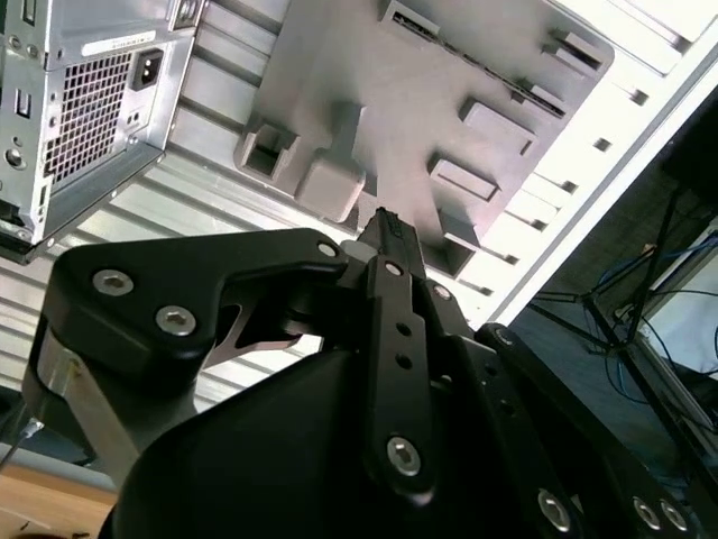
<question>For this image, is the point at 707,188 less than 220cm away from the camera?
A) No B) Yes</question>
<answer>B) Yes</answer>
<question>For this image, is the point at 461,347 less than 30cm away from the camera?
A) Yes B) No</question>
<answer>A) Yes</answer>
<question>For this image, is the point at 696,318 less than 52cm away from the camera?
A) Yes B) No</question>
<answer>B) No</answer>
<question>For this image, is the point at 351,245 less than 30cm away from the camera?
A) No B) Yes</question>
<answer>B) Yes</answer>
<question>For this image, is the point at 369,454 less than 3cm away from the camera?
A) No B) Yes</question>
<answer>A) No</answer>
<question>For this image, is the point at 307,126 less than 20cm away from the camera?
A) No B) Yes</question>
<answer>A) No</answer>
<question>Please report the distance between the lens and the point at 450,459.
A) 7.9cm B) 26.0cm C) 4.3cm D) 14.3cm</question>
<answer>A) 7.9cm</answer>
